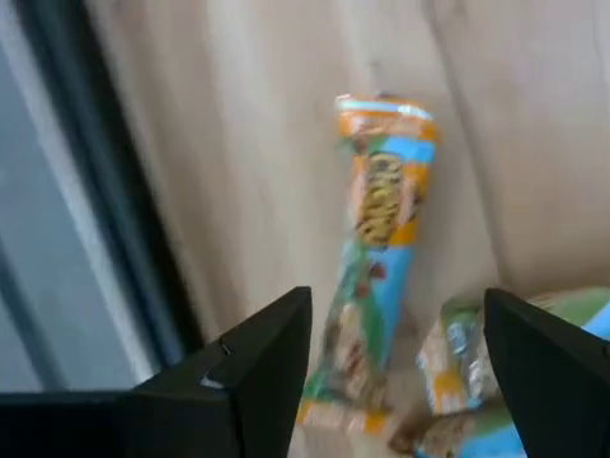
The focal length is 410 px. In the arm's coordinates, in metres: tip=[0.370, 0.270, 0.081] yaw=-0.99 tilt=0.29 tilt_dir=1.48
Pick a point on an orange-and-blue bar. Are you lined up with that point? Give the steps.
Orange-and-blue bar: at (380, 218)
Going straight down, the gripper lands at: (419, 254)
Offset right in the picture ≈ -0.013 m
Offset up in the picture ≈ 0.017 m
Picture right, in the arm's axes = (cos(yaw), sin(yaw)) = (cos(-0.99), sin(-0.99)) = (0.549, -0.836)
Picture up, in the arm's axes = (-sin(yaw), cos(yaw)) = (0.836, 0.549)
Move = offset right · picture right + offset up · picture up = -0.013 · (0.549, -0.836) + 0.017 · (0.836, 0.549) = (0.007, 0.020) m
Goal = tip + move = (0.370, 0.270) + (0.007, 0.020) = (0.377, 0.290) m
Length of the move = √(0.007² + 0.020²) = 0.021 m
Lined up (within 0.02 m)? 0.021 ≥ 0.02, so no
